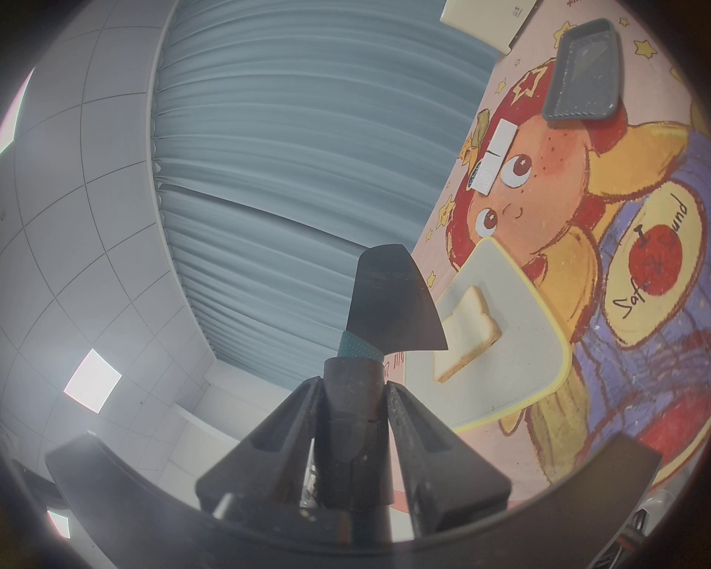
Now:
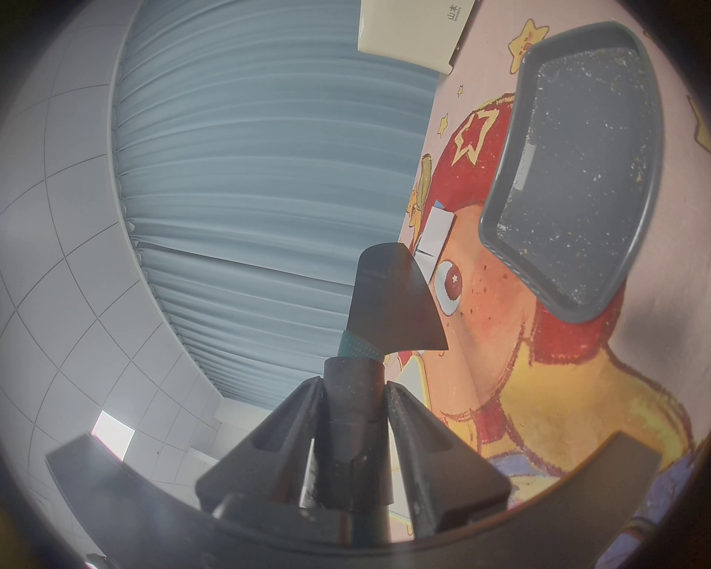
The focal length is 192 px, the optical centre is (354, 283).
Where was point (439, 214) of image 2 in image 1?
[505, 125]
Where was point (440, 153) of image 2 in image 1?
[499, 102]
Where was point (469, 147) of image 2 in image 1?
[526, 90]
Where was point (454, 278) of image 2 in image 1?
[523, 162]
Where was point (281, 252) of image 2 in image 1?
[310, 206]
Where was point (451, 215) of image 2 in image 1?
[515, 127]
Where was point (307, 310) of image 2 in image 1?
[322, 272]
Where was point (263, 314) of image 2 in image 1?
[276, 270]
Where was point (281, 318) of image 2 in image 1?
[295, 277]
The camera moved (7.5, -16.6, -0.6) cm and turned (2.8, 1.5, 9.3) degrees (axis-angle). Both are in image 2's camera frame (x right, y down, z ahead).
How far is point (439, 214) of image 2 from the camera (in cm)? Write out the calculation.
In image 1: (505, 125)
Lens distortion: too large to triangulate
Depth: about 19.7 cm
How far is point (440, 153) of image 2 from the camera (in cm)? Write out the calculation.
In image 1: (499, 102)
Lens distortion: too large to triangulate
Depth: about 24.8 cm
